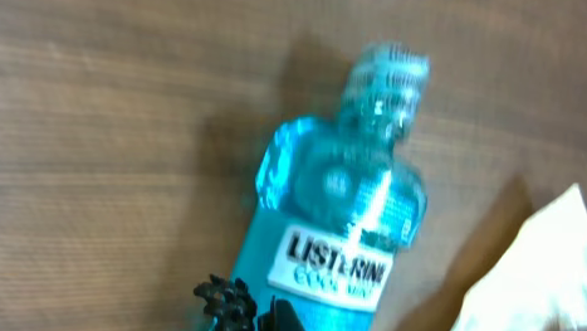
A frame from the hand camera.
[request] I need the actual distance from the spot at column 360, row 175 to the spot at column 455, row 43, not the on-screen one. Answer in a sentence.
[reply] That's roughly 12.5 centimeters.
[request] Compute the depth of the spot at column 125, row 113 in camera coordinates. Tell me briefly.
[reply] Looks like 14.5 centimeters.
[request] Relative to the camera, is the spot at column 455, row 43 nearer than the spot at column 21, row 283? Return a boolean.
[reply] False
[request] Distance of the spot at column 360, row 175 from the lens? Answer in a sentence.
[reply] Its depth is about 14.4 centimeters.
[request] How far off is the spot at column 425, row 8 from the spot at column 52, row 213? Answer in a sentence.
[reply] The distance is about 19.5 centimeters.
[request] How far from the spot at column 125, row 113 is the spot at column 21, row 283? Tell me briefly.
[reply] Roughly 6.9 centimeters.
[request] Okay, the spot at column 425, row 8 versus the spot at column 52, row 213: which one's closer to the camera? Tell me briefly.
[reply] Should be the spot at column 52, row 213.
